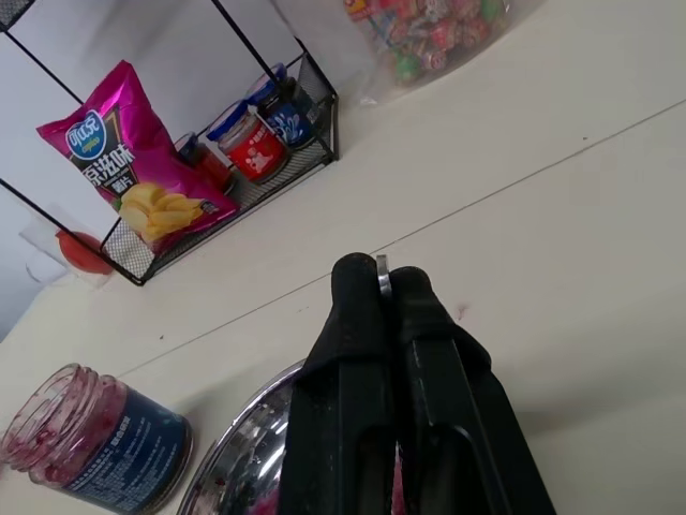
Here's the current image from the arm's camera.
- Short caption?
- Robot gripper over a table with snacks and jars
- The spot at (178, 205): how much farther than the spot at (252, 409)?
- Roughly 293 mm farther from the camera.
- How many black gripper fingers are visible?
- There are two black gripper fingers.
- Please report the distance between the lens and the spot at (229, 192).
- The depth is 563 mm.
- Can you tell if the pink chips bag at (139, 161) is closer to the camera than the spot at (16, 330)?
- Yes.
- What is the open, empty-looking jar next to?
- A shiny metal bowl
